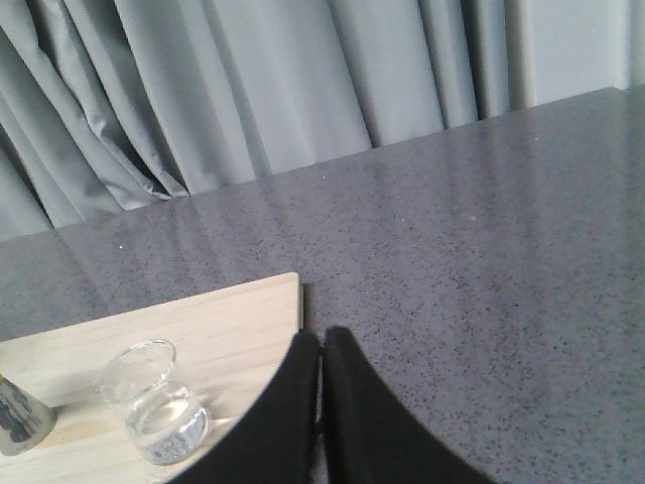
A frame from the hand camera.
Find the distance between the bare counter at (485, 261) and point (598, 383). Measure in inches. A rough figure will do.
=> ~6 in
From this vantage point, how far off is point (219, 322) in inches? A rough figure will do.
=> ~17 in
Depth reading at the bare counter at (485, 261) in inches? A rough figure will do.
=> ~17 in
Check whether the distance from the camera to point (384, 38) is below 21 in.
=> no
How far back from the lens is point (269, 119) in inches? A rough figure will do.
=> ~30 in
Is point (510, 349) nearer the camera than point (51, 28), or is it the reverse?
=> point (510, 349)
